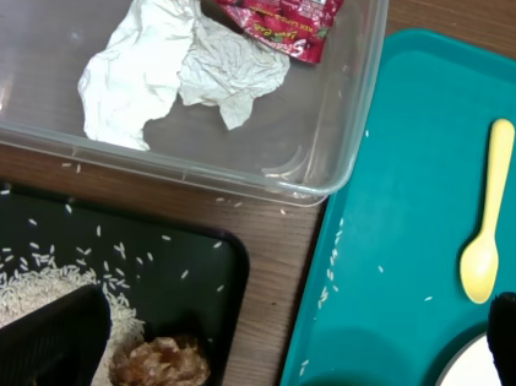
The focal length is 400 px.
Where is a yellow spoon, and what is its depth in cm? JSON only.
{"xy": [479, 255], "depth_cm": 33.0}
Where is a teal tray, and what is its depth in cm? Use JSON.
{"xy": [395, 320], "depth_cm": 32.4}
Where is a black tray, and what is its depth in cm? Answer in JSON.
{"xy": [183, 306], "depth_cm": 30.3}
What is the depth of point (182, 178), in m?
0.31
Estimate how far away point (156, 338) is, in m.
0.29
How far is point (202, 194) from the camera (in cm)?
31.8
